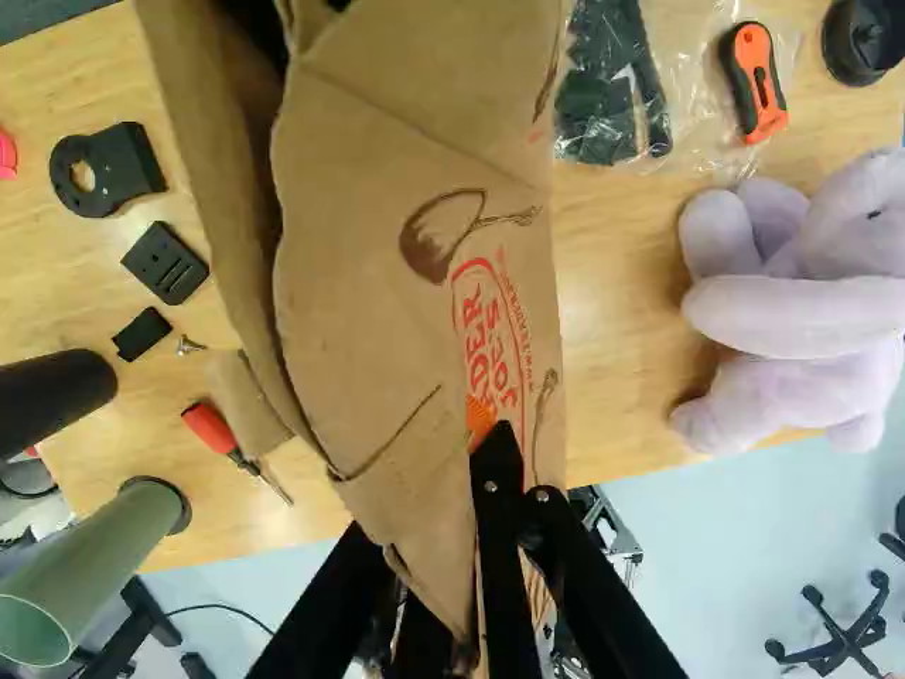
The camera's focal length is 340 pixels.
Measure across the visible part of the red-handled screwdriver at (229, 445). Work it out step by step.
True size ~ 16.8 cm
Edges: (190, 406), (287, 504)
Size in the image = sqrt((287 - 190)**2 + (504 - 406)**2) = 138 px
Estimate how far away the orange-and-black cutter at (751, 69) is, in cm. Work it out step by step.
True size ~ 10.2 cm
Edges: (738, 25), (770, 133)
Size in the image = sqrt((770 - 738)**2 + (133 - 25)**2) = 113 px
Depth = focal length * true size / size in the image = 340 * 10.2 / 113 = 30.7 cm
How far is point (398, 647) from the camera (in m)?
0.08
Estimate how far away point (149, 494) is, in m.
0.39
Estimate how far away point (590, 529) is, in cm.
75.3
